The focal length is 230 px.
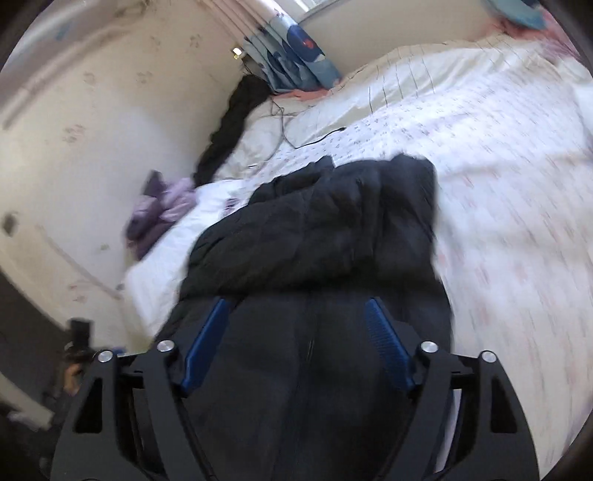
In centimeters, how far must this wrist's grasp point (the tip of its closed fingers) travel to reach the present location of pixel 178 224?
82.7

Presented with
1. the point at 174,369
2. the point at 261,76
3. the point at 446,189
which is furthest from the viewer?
the point at 261,76

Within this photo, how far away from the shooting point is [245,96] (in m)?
1.081

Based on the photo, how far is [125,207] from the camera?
3.016 ft

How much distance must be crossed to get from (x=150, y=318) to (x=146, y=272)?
18.2cm

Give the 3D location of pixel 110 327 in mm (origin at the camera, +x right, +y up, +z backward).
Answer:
(-892, -422, -781)

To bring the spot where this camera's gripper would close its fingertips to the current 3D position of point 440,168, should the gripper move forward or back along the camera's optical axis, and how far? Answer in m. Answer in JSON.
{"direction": "forward", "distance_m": 0.206}

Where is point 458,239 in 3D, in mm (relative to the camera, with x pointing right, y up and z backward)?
(219, 1, -248)

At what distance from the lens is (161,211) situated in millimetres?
796

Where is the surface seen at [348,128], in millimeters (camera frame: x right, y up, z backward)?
(175, 360, -661)

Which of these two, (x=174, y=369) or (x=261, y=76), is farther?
(x=261, y=76)

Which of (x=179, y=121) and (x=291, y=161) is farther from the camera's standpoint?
(x=179, y=121)

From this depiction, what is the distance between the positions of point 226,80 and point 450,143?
1.467 meters

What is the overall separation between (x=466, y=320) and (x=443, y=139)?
1.206 feet

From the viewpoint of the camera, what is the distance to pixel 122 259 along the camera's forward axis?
887 mm

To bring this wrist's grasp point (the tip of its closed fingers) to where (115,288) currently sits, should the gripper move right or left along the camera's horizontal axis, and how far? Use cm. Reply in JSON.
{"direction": "left", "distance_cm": 87.3}

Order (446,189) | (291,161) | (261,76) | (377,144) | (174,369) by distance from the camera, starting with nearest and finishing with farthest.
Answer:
(174,369)
(446,189)
(377,144)
(291,161)
(261,76)

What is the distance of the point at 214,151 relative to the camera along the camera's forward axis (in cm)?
105.2

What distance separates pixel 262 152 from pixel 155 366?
989 mm

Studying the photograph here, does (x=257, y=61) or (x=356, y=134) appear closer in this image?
(x=356, y=134)

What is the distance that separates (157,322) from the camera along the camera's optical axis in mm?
574

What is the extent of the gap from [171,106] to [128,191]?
59.1 cm

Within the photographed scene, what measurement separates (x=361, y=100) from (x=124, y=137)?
117.8 cm

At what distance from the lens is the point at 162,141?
1.049 metres

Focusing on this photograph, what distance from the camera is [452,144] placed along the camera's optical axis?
340mm

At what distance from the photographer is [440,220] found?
0.287 m

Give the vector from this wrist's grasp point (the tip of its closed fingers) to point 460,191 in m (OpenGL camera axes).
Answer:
(0.257, 0.113, -0.151)
